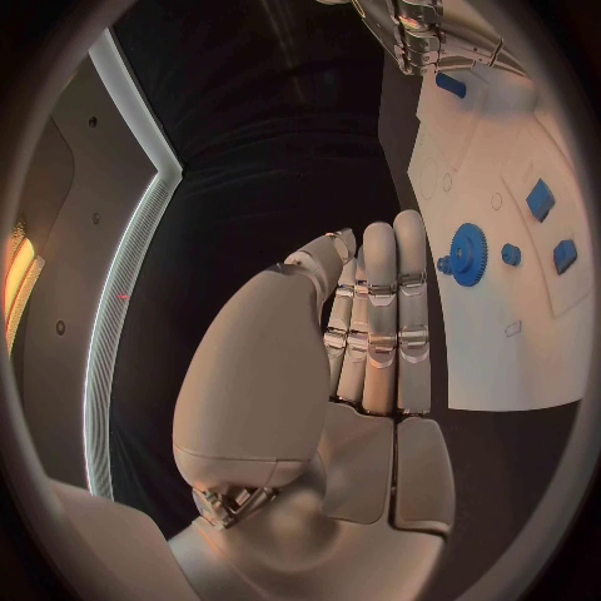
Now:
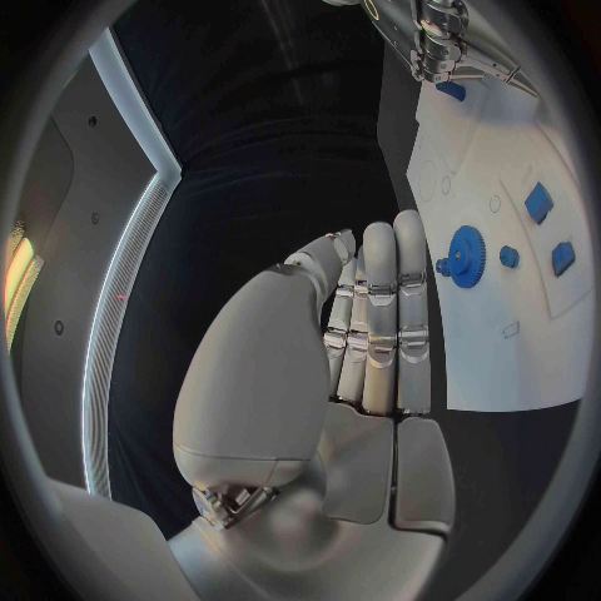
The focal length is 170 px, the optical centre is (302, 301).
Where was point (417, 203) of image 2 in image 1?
[418, 201]
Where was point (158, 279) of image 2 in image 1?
[159, 279]
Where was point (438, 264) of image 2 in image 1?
[440, 263]
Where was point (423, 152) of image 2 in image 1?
[424, 149]
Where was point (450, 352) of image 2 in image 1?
[451, 351]
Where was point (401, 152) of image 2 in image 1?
[402, 149]
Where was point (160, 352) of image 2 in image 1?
[162, 351]
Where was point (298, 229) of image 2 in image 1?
[299, 228]
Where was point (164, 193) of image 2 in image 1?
[165, 192]
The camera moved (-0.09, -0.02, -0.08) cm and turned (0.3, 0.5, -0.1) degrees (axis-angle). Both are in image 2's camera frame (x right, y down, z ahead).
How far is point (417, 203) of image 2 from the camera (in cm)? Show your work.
Match in image 1: (418, 201)
Lens distortion: too large to triangulate
Estimated depth ≈ 27.8 cm
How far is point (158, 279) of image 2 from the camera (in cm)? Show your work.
Match in image 1: (159, 279)
Lens distortion: too large to triangulate
Estimated depth ≈ 84.9 cm
